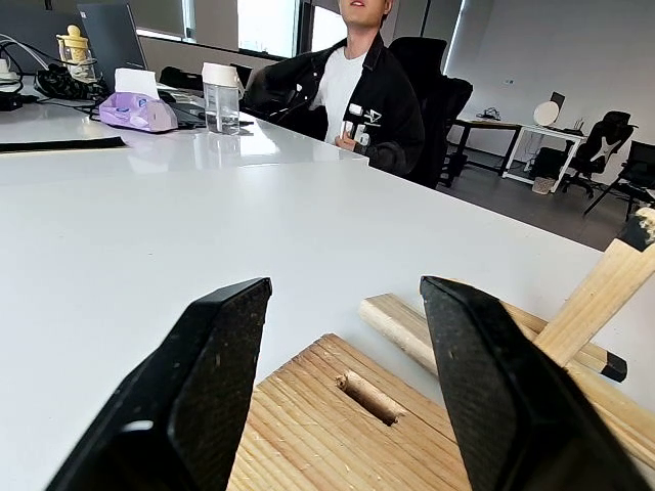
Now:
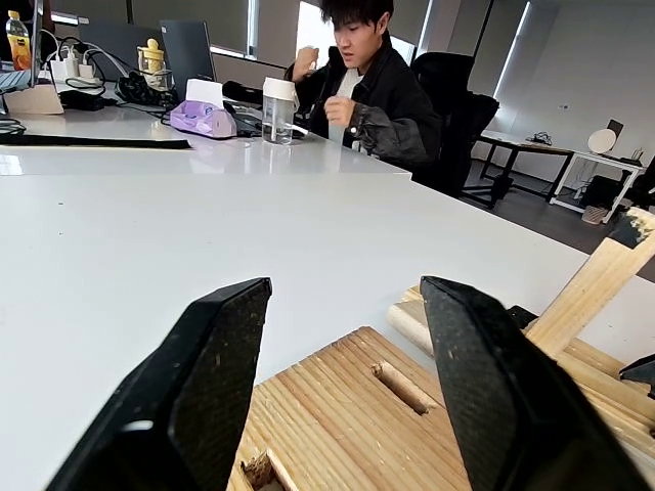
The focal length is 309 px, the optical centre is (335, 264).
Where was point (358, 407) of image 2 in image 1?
[324, 428]
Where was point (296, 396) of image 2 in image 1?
[254, 427]
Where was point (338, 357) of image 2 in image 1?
[299, 373]
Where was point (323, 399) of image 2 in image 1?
[285, 425]
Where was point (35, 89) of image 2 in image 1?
out of view
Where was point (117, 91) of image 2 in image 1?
[36, 86]
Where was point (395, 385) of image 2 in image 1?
[362, 395]
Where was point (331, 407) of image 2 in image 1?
[294, 433]
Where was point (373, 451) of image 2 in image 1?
[341, 477]
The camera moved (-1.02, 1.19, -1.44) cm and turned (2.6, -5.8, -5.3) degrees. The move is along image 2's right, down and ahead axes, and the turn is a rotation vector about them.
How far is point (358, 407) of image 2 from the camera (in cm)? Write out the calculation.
Match in image 1: (324, 428)
Lens distortion: small
Corrected for the turn = (324, 428) rotated by (-2.6, 5.8, 5.3) degrees = (339, 446)
Parallax in y = 446 - 407 = 39 px
Pixels from centre = 446 - 264 = 182 px
Depth = (focal length * move down - pixels from centre * move ahead) / parallax = (309 * 1.19 - 182 * (-1.44)) / 39 = (367.71 - (-262.08)) / 39 = 629.79 / 39 = 16.1 cm
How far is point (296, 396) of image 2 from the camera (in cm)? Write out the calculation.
Match in image 1: (254, 427)
Lens distortion: small
Corrected for the turn = (254, 427) rotated by (-2.6, 5.8, 5.3) degrees = (270, 434)
Parallax in y = 434 - 396 = 38 px
Pixels from centre = 434 - 264 = 170 px
Depth = (focal length * move down - pixels from centre * move ahead) / parallax = (309 * 1.19 - 170 * (-1.44)) / 38 = (367.71 - (-244.8)) / 38 = 612.51 / 38 = 16.1 cm
